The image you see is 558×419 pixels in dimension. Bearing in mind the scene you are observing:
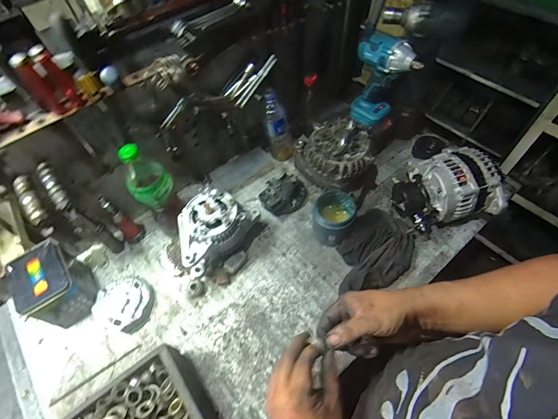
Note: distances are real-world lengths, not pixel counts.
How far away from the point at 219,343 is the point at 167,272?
0.204 m

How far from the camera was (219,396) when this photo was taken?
56.9cm

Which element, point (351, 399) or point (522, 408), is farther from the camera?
point (351, 399)

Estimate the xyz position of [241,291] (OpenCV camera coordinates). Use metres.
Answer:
(-0.082, 0.179, 0.672)

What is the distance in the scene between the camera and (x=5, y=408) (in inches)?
24.55

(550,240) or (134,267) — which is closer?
(134,267)

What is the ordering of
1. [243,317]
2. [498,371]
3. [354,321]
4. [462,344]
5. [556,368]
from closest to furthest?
1. [556,368]
2. [498,371]
3. [462,344]
4. [354,321]
5. [243,317]

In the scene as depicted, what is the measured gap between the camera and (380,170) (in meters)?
0.834

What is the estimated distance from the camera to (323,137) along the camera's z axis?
2.173 ft

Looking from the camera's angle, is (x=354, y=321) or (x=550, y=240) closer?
(x=354, y=321)

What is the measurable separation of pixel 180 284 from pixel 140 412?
26.1 cm

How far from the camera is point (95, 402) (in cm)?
49.7

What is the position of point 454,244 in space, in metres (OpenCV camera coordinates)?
(0.399, 0.079, 0.695)

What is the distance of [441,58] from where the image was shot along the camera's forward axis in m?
1.441

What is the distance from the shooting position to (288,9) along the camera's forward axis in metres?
0.651

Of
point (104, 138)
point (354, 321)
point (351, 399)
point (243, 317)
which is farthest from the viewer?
point (351, 399)

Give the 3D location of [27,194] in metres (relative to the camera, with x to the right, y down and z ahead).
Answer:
(-0.423, -0.026, 0.517)

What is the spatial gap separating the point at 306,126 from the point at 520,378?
0.771 meters

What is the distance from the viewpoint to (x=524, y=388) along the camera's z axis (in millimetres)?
232

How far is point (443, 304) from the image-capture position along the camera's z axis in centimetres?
40.2

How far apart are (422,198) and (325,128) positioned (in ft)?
0.849

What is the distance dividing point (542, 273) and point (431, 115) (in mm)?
1479

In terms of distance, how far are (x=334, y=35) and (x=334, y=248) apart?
55.1 centimetres
